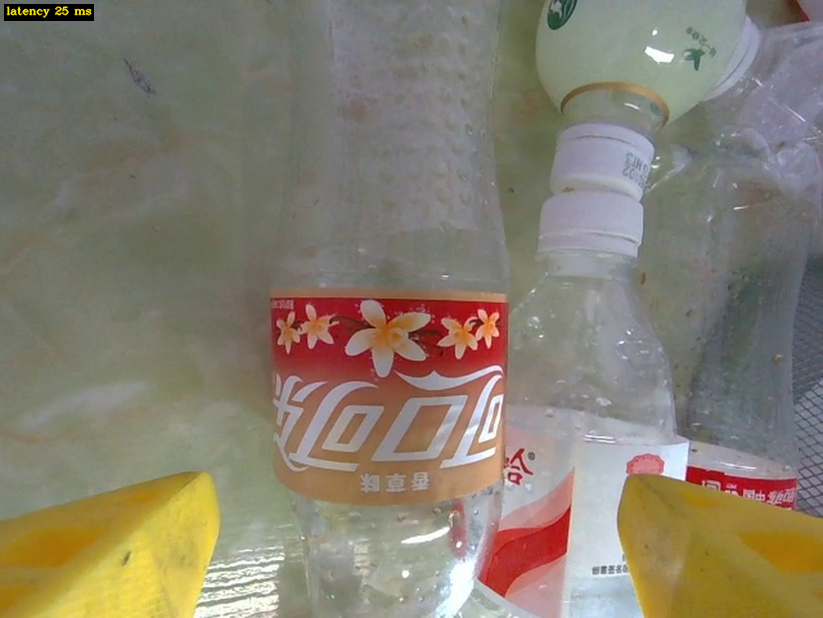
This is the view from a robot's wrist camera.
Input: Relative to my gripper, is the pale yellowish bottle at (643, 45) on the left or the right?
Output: Should be right.
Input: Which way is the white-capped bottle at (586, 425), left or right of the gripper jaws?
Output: Hmm, right.
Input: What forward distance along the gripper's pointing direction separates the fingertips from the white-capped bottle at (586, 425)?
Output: Something like 3.8 cm.
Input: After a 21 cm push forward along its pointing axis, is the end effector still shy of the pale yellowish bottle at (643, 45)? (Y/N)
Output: N
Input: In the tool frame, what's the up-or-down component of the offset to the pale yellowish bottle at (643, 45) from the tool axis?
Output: Offset is 6.8 cm up.
